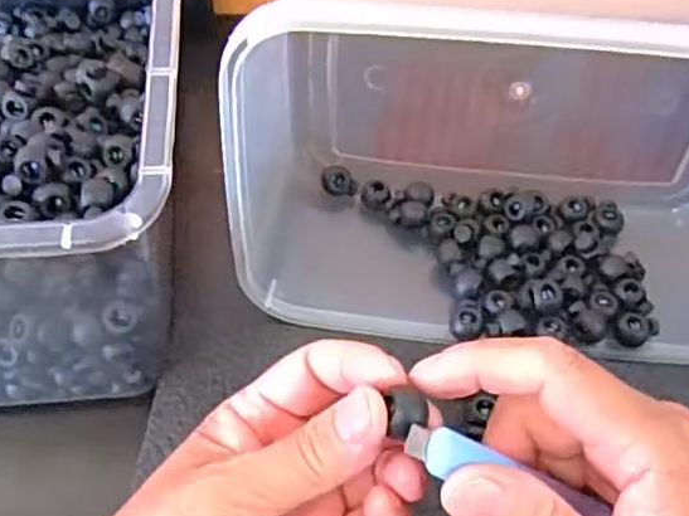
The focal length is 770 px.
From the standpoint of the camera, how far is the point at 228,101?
10.96 inches

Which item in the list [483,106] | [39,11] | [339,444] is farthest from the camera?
[39,11]

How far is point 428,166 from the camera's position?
1.309ft

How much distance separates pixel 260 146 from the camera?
326 millimetres

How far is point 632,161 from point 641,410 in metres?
0.20

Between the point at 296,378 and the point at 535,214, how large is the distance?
0.19m

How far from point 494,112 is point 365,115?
2.46 inches

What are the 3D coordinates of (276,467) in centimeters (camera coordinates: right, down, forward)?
(-2.0, 6.3, 23.1)

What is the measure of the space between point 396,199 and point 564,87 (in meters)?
0.10

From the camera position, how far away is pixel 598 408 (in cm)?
21.7

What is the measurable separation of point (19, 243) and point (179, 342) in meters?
0.14

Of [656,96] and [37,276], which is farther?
[656,96]

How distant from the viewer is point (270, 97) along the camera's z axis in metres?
0.33

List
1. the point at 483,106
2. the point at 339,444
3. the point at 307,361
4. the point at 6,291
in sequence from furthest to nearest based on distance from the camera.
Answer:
the point at 483,106, the point at 6,291, the point at 307,361, the point at 339,444

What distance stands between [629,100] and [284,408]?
220 millimetres

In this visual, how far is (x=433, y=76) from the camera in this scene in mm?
363

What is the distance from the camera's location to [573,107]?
0.37 meters

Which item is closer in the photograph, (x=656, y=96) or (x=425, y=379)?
(x=425, y=379)

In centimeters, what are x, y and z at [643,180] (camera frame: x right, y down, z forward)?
(15.1, -3.9, 39.1)

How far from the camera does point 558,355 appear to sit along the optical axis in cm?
22.2

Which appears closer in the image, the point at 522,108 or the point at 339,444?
the point at 339,444

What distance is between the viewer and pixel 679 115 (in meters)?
0.36

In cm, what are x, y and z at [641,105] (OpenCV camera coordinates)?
(13.9, -7.1, 36.1)
